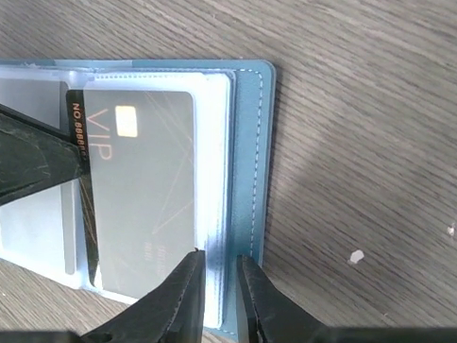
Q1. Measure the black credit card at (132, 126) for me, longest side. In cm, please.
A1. 8.3 cm

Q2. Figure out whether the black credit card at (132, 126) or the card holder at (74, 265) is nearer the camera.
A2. the black credit card

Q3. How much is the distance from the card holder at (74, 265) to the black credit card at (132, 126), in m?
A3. 0.072 m

